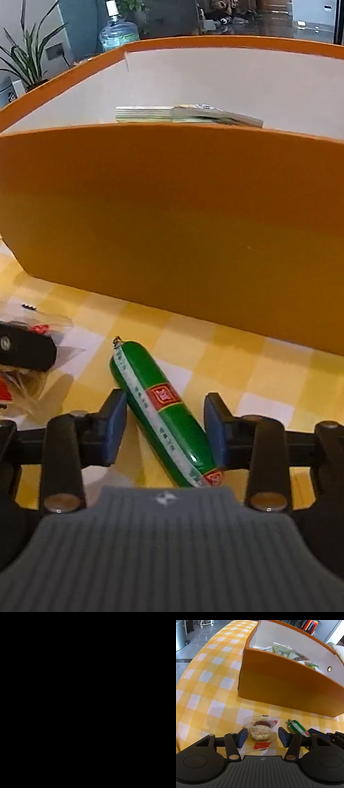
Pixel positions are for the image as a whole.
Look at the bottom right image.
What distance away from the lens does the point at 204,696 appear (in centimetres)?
17.2

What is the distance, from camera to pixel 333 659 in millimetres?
254

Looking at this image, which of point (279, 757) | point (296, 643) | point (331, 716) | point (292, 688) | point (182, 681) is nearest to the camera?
point (279, 757)

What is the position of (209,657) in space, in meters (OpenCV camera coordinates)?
(-0.142, -0.130, 0.218)

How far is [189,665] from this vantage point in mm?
196

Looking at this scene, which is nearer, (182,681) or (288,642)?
(182,681)

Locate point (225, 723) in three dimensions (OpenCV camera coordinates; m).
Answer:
(-0.062, 0.035, 0.162)

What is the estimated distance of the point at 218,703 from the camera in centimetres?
17.4

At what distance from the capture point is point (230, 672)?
0.213 metres

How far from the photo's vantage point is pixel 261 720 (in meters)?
0.147

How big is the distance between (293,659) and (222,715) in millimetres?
203

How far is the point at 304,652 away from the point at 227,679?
271 mm

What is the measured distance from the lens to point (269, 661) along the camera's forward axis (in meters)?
0.107

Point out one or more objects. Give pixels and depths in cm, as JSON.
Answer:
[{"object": "box", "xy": [294, 687], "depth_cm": 14.3}]

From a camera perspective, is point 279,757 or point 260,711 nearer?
point 279,757

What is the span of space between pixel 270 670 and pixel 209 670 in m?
0.161

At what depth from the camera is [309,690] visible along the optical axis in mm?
143

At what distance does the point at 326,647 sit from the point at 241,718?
0.350 meters
